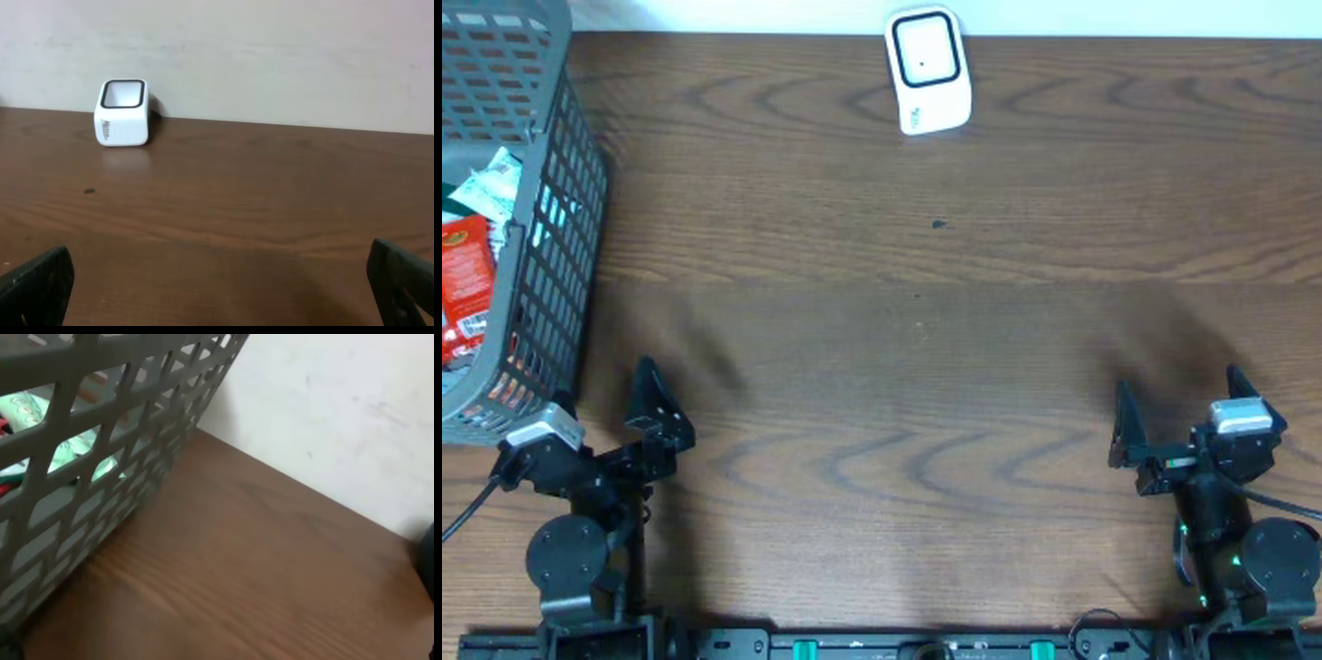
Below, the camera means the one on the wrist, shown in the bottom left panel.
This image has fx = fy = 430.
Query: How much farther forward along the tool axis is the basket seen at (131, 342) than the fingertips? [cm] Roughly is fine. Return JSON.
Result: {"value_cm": 7}
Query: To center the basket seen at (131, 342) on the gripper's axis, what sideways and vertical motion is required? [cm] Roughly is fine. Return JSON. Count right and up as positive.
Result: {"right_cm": -3, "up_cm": 6}
